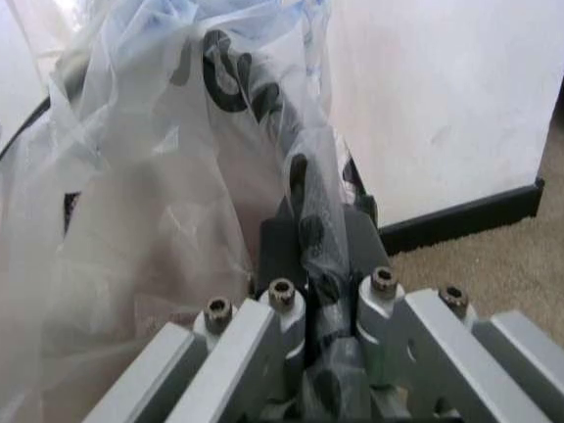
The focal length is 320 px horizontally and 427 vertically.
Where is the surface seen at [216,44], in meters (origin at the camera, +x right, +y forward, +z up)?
(-0.023, 0.113, 0.045)

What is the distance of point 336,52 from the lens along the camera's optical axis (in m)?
0.392

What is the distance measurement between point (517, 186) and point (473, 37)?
0.760 ft

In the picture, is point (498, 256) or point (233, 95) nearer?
point (233, 95)

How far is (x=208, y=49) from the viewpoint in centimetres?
11.5

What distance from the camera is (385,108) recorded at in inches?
17.09

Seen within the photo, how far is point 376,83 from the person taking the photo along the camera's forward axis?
1.369ft

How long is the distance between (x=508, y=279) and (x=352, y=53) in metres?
0.353

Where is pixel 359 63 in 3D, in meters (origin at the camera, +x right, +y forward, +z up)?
(0.098, 0.402, 0.141)

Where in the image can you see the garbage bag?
(158, 194)

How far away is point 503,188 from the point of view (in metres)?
0.528

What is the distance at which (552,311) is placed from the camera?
0.443 meters

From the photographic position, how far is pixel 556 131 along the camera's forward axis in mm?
681

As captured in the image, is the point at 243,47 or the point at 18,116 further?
the point at 18,116

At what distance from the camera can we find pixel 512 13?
0.402 metres

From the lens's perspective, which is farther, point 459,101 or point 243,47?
point 459,101

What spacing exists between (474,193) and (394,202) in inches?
5.43

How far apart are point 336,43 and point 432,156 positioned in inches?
8.04
